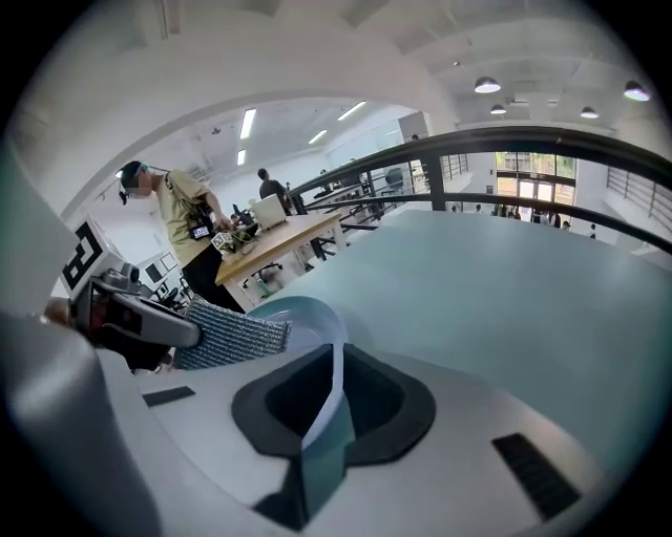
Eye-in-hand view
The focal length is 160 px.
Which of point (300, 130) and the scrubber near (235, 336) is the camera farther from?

That's point (300, 130).

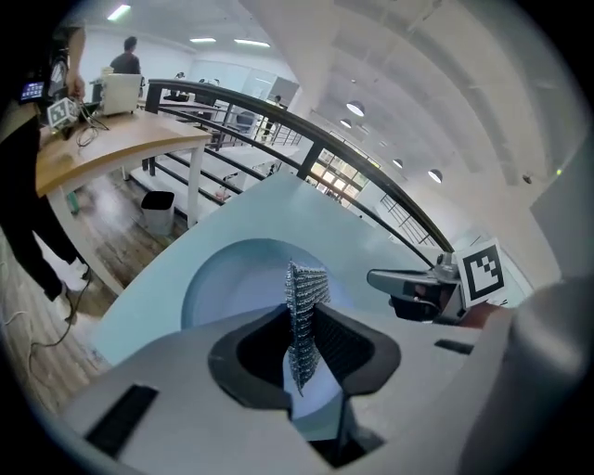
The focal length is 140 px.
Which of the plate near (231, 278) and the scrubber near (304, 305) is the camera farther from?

That's the plate.

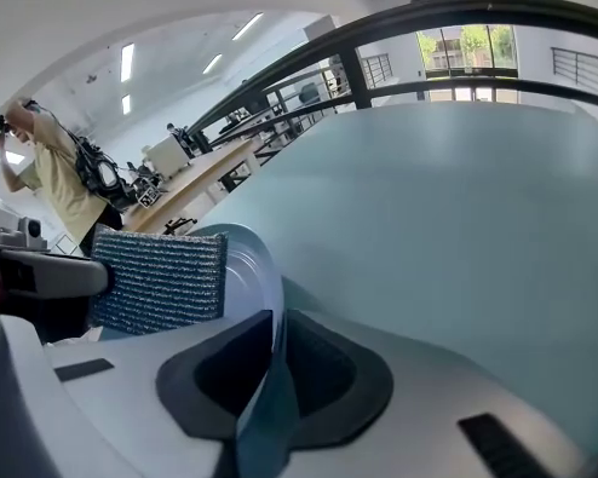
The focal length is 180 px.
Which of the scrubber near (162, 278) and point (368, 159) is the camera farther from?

That's point (368, 159).

